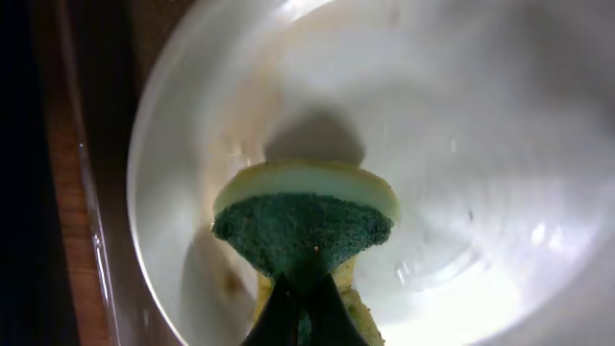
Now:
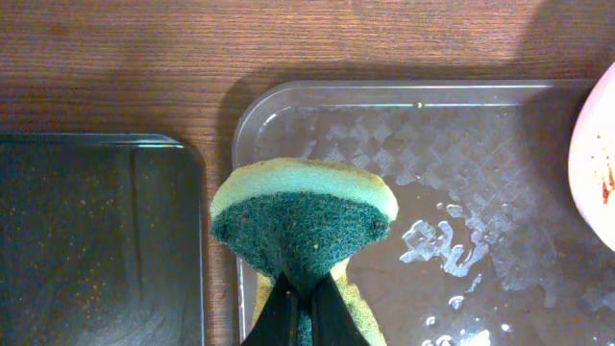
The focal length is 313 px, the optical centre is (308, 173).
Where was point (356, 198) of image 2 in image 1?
moved
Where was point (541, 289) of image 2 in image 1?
out of view
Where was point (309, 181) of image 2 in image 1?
moved
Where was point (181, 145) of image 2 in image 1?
out of view
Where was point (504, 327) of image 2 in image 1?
out of view
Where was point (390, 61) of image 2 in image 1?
out of view
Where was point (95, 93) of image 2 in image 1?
out of view
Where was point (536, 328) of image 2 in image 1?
out of view
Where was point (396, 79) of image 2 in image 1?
out of view
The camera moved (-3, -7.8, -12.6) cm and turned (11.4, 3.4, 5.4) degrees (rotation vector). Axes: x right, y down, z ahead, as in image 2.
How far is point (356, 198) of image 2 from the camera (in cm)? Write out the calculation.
Match in image 1: it moved, so can't triangulate
Depth ≈ 9.0 cm
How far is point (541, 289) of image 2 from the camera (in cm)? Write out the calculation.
Match in image 1: out of view, so can't triangulate
Depth ≈ 24.7 cm
